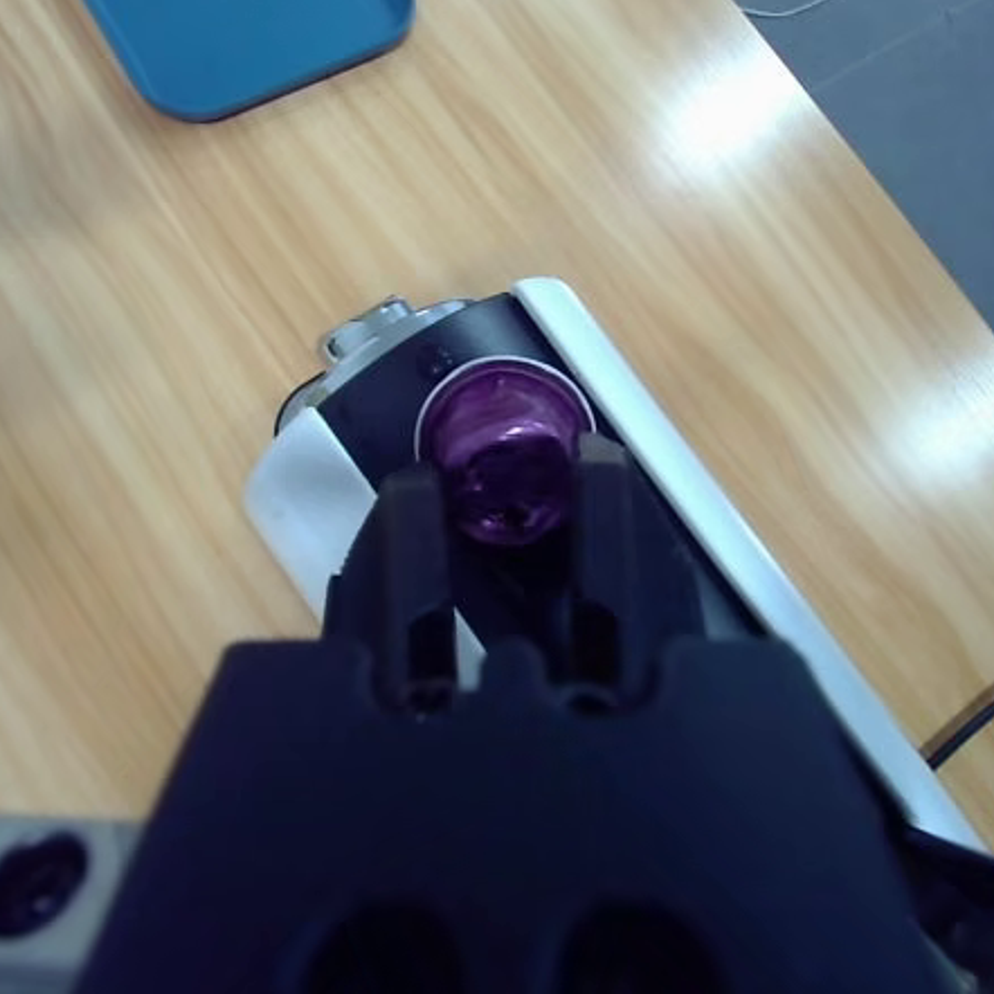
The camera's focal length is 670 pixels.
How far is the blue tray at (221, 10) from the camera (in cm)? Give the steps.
Real size ~ 17.2 cm
Edge pixels: (97, 17), (410, 17)
Apparent size = 410 - 97 = 313 px
Distance from the camera = focal length * real size / apparent size = 670 * 17.2 / 313 = 36.8 cm
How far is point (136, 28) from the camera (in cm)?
36.6
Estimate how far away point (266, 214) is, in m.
0.362
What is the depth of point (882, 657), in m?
0.370
